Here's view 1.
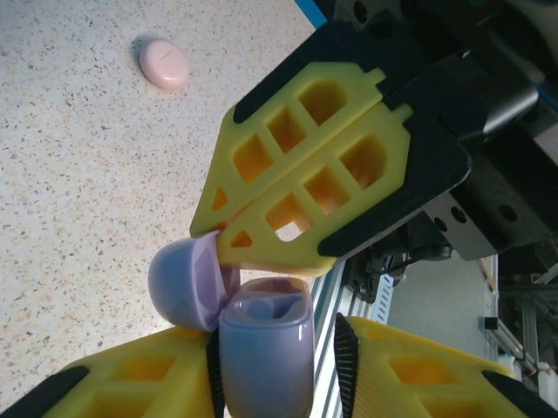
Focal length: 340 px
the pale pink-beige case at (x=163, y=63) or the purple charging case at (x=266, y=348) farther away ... the pale pink-beige case
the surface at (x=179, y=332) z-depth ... 8 cm
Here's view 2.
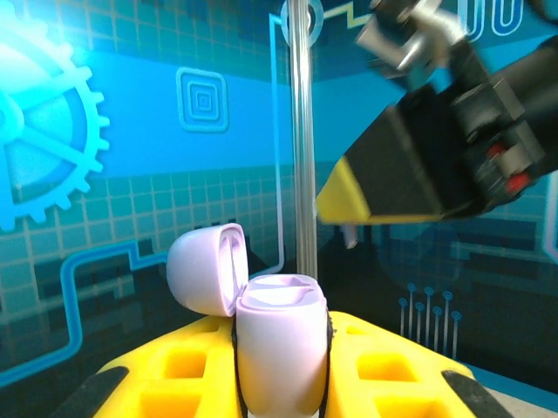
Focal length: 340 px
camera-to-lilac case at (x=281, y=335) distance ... 7 cm
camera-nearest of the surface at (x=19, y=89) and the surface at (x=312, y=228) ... the surface at (x=19, y=89)
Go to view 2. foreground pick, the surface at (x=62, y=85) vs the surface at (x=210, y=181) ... the surface at (x=62, y=85)
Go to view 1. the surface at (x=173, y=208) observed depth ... 33 cm
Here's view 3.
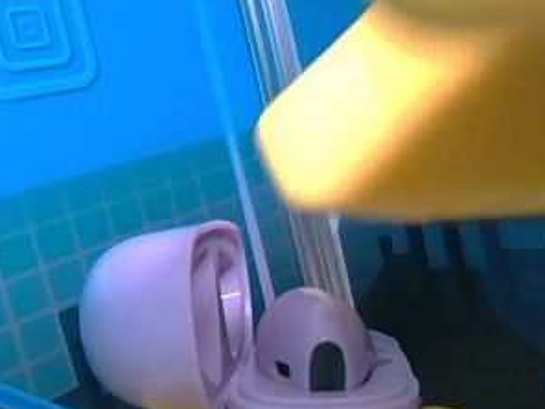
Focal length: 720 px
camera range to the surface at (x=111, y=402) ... 65 cm
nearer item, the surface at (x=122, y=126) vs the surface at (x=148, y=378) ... the surface at (x=148, y=378)
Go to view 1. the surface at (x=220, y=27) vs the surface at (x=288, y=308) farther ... the surface at (x=220, y=27)
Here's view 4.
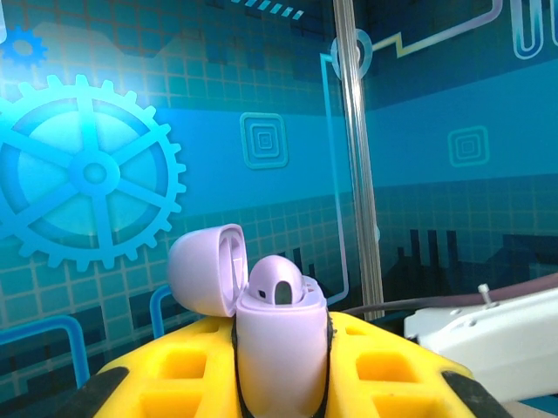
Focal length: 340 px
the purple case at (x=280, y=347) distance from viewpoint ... 7 cm
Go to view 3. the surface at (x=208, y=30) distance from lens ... 76 cm
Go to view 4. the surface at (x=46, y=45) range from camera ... 47 cm
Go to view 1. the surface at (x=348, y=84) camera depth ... 8 cm
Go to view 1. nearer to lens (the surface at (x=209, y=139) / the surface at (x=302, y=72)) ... the surface at (x=302, y=72)
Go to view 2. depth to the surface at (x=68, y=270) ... 49 cm
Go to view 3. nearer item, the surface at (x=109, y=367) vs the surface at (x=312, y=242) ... the surface at (x=109, y=367)
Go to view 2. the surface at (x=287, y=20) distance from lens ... 80 cm
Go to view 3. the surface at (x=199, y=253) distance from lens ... 8 cm
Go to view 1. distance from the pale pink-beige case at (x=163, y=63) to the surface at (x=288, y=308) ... 32 cm
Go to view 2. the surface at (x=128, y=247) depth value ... 56 cm
